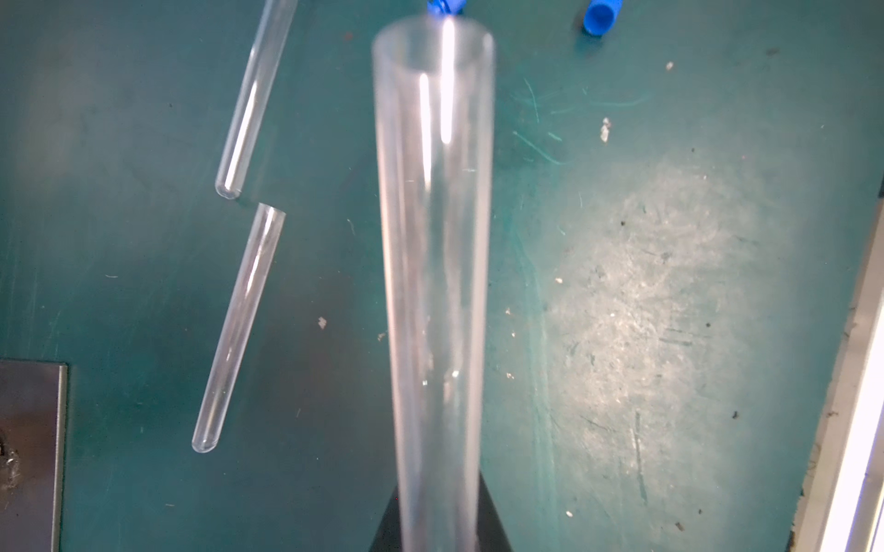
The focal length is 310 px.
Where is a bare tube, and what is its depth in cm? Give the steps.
Position in the image: (268, 217)
Opposite edges: (199, 452), (272, 207)
Span in pixels = √((272 − 199)² + (452 − 207)²) = 256 px
Physical span ≈ 15.2 cm
Distance = focal length × physical span / span in pixels = 310 × 15.2 / 256 = 18.4 cm
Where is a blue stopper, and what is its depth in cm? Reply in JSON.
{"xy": [600, 18], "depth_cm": 16.0}
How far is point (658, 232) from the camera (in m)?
0.159
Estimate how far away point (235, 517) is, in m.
0.193
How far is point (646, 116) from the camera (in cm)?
16.1
